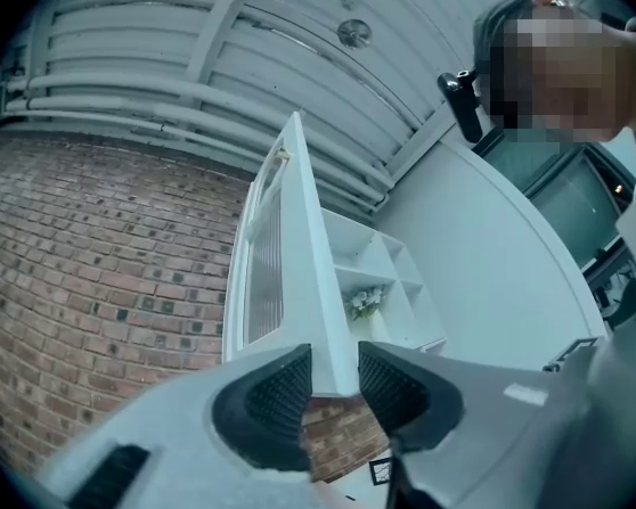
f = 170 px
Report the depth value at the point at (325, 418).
20.1 in or so.
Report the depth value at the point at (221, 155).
41.5 in or so.
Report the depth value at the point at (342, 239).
36.8 in or so.
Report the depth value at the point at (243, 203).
37.9 in or so.
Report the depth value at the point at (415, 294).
36.4 in or so.
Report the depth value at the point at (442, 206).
46.1 in or so.
